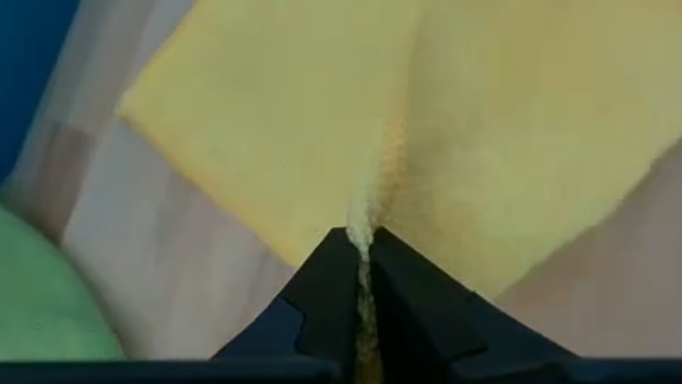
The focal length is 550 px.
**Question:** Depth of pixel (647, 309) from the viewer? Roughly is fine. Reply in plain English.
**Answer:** From the lens, pixel (647, 309) is about 19 cm away.

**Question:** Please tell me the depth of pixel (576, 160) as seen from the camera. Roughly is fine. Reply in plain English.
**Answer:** Pixel (576, 160) has a depth from the camera of 19 cm.

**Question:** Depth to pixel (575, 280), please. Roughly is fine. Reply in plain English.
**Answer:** Pixel (575, 280) sits 20 cm from the camera.

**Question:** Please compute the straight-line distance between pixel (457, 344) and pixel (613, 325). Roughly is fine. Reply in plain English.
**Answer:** The actual distance between pixel (457, 344) and pixel (613, 325) is close to 15 cm.

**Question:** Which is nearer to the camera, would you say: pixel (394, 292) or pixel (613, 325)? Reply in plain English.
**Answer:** Between pixel (394, 292) and pixel (613, 325), the lens is nearest to pixel (394, 292).

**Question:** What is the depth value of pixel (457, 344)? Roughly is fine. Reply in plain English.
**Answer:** From where the picture was taken, pixel (457, 344) is about 6 cm away.

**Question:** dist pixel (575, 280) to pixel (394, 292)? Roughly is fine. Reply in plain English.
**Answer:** The actual distance between pixel (575, 280) and pixel (394, 292) is close to 14 cm.

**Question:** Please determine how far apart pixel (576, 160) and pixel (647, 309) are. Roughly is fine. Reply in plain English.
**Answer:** Measured in 3D, the distance from pixel (576, 160) to pixel (647, 309) is 5 cm.

